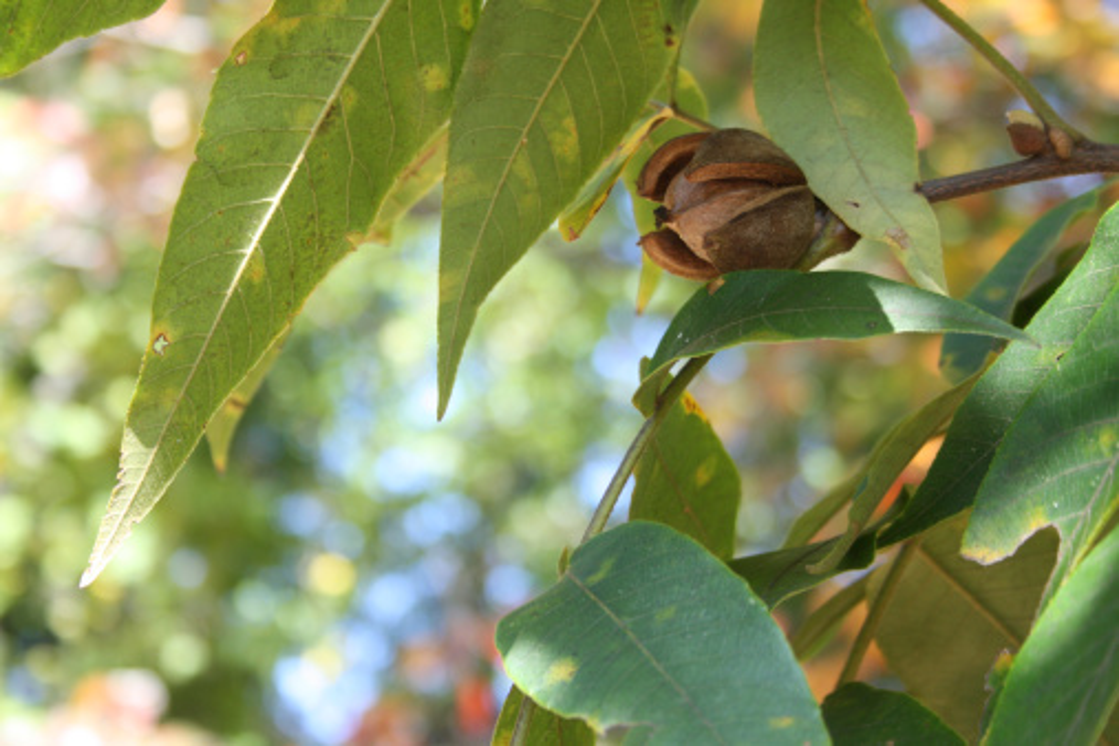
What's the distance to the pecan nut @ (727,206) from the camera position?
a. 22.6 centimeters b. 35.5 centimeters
b.

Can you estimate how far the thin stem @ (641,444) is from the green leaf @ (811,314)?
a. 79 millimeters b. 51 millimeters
b.

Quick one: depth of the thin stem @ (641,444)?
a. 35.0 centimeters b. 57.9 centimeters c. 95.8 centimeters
a.

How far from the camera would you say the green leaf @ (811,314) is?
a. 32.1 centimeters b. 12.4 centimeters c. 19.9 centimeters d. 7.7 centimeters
a.

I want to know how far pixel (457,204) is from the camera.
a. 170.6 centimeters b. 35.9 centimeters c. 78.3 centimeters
b.

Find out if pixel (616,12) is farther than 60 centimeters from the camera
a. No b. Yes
a.

